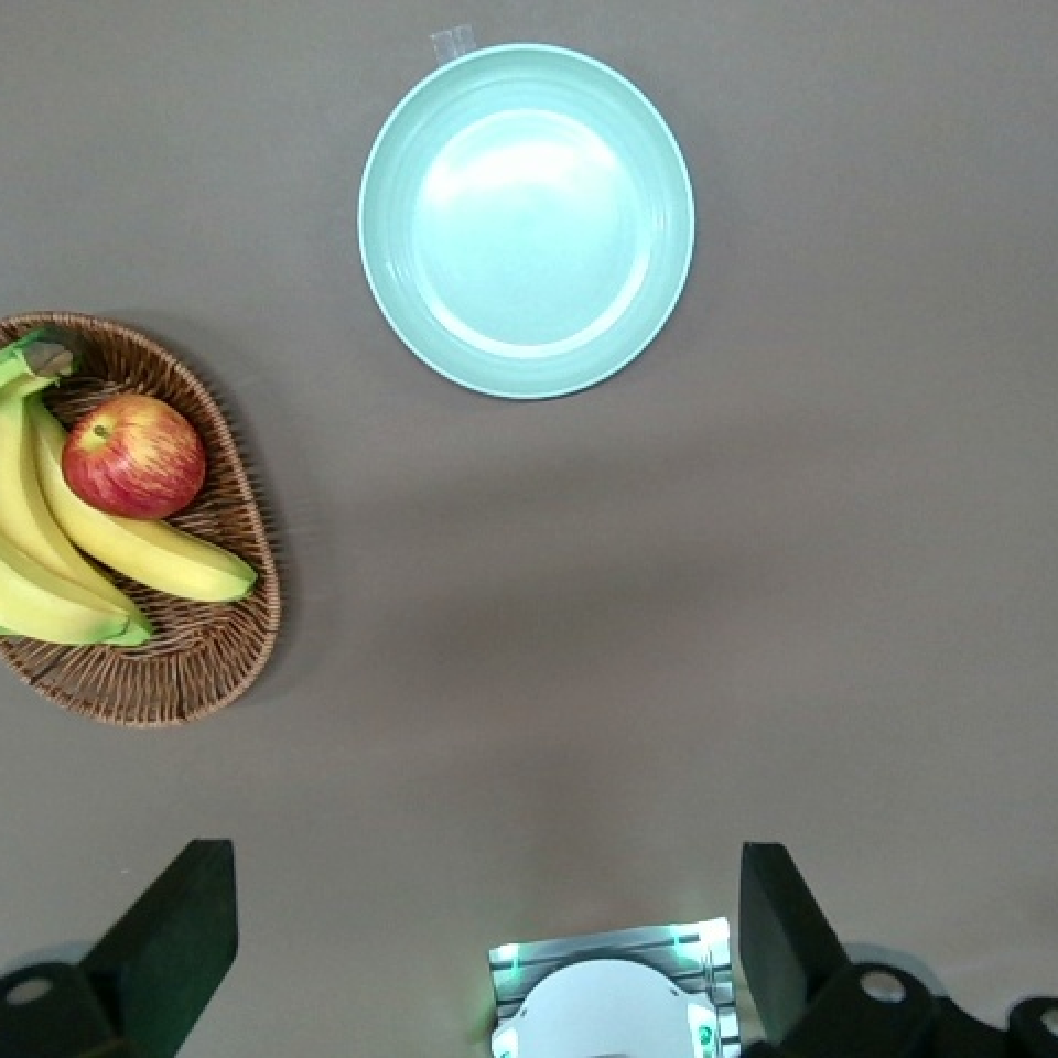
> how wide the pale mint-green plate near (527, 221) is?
19.8 cm
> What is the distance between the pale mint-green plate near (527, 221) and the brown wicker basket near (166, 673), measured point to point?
38.7 cm
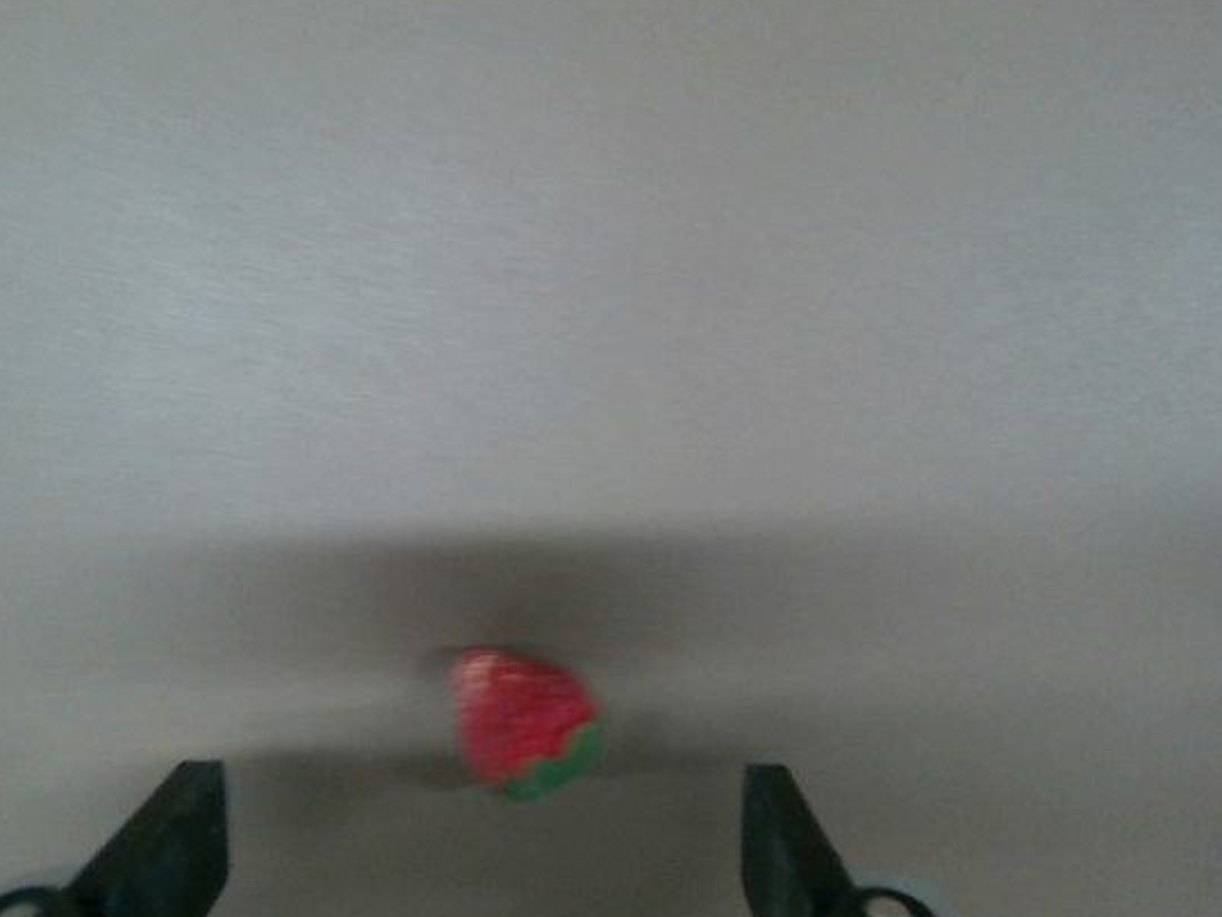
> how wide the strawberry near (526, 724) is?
3.2 cm
